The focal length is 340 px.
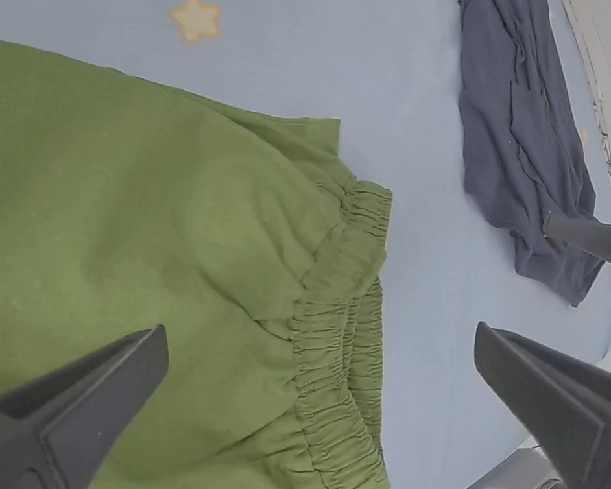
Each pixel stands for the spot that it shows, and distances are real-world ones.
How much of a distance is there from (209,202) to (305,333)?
0.086 meters

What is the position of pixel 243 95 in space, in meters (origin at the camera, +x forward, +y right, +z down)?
(0.205, -0.042, -0.096)

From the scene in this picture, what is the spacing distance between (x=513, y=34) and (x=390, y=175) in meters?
0.312

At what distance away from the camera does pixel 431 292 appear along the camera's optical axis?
0.273 m

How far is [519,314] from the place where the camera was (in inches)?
13.01

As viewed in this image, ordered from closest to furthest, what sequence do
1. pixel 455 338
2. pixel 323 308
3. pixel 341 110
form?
pixel 323 308, pixel 341 110, pixel 455 338

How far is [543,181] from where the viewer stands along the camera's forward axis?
1.130ft

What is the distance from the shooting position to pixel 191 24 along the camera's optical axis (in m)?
0.187

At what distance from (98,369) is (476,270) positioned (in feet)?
1.009

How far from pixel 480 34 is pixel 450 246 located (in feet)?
0.827

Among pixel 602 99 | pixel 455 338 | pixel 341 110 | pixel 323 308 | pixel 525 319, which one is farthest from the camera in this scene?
pixel 602 99

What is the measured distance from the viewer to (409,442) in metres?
0.265

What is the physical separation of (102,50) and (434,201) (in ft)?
0.900

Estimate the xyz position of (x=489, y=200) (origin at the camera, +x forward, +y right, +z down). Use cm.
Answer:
(29.6, 17.7, -3.7)

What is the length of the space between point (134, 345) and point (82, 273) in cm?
7.8

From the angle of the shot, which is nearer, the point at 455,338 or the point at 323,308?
the point at 323,308

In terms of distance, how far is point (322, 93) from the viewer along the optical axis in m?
0.230

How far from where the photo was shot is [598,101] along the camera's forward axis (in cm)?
48.5

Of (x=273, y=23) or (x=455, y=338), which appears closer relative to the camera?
(x=273, y=23)

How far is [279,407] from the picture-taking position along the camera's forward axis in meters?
0.176

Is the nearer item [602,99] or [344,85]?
[344,85]

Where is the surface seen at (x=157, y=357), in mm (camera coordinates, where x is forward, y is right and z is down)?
(94, -42, 34)

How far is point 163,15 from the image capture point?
0.179 metres
